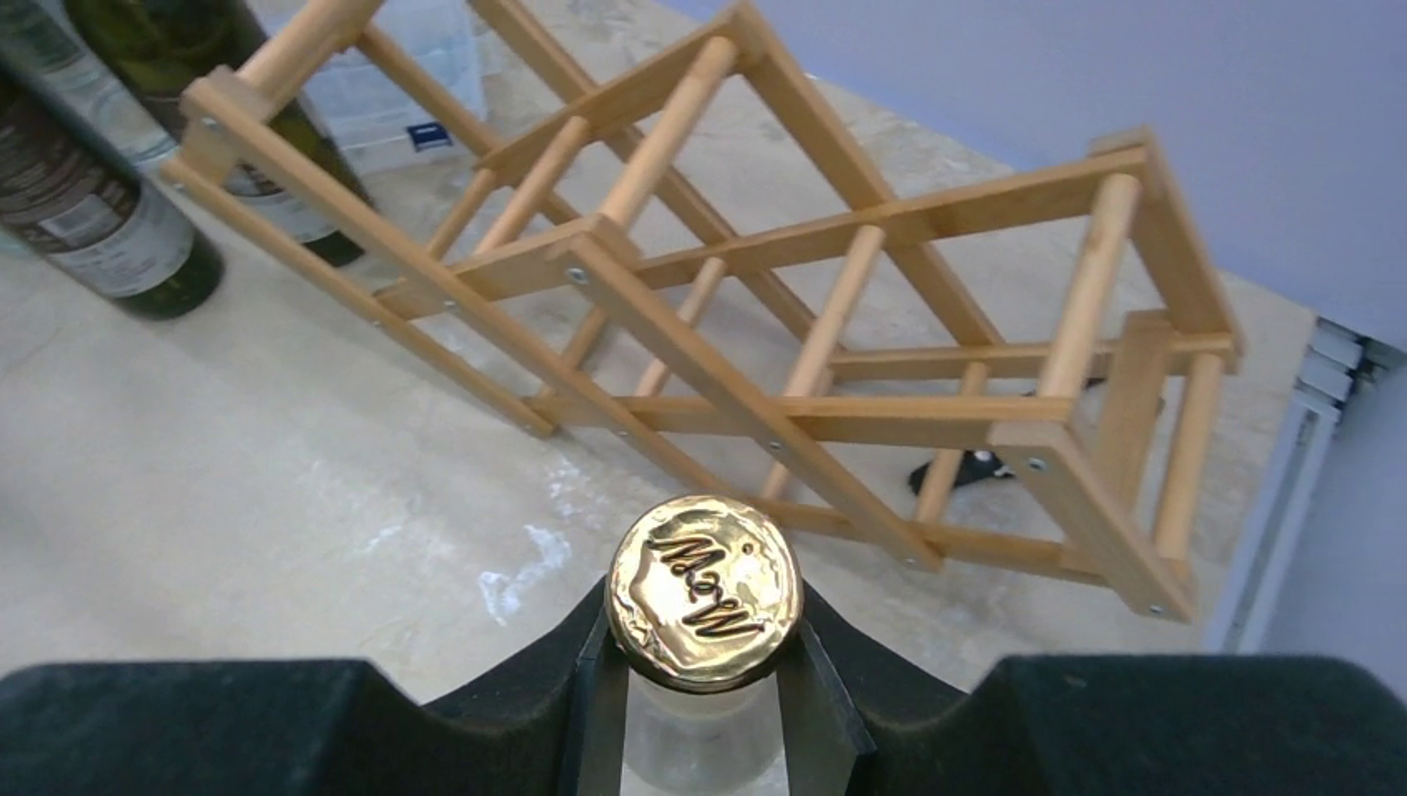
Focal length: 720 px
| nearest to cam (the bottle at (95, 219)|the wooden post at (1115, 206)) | The wooden post |
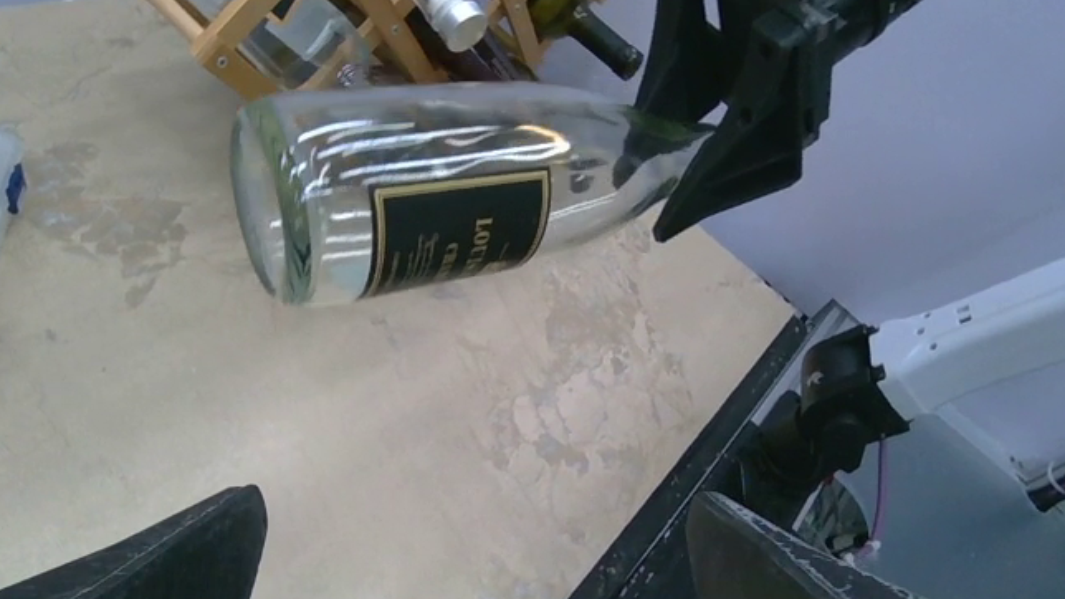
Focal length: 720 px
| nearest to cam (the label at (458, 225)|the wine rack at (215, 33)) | The label |
